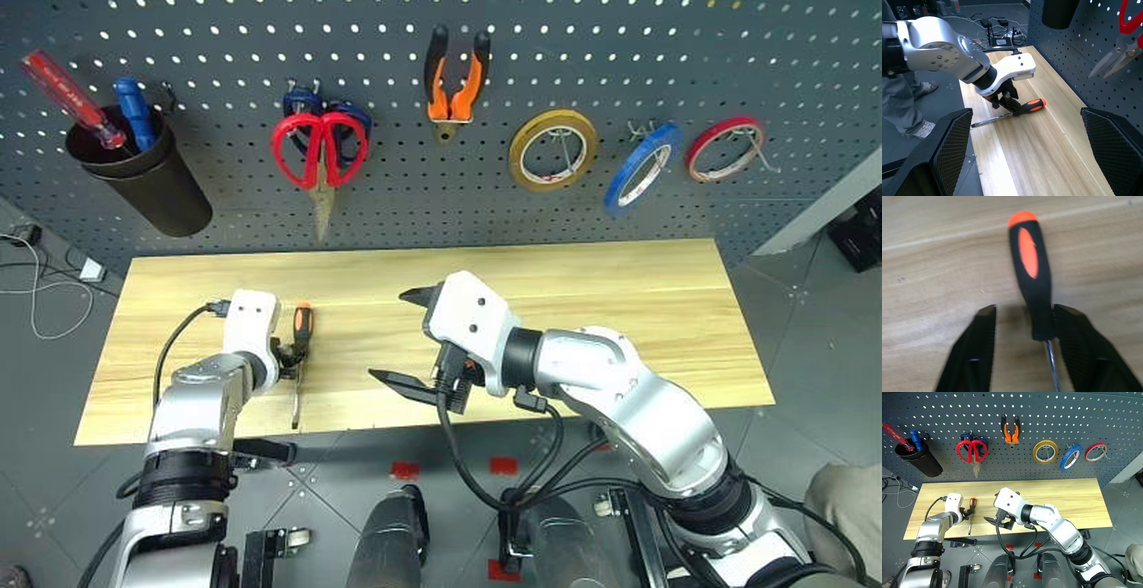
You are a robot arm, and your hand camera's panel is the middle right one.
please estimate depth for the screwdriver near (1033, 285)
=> about 10.4cm
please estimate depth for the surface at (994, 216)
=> about 13.4cm
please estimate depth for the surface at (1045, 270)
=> about 10.6cm
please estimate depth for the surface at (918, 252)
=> about 13.5cm
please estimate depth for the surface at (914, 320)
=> about 12.8cm
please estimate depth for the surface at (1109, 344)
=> about 7.1cm
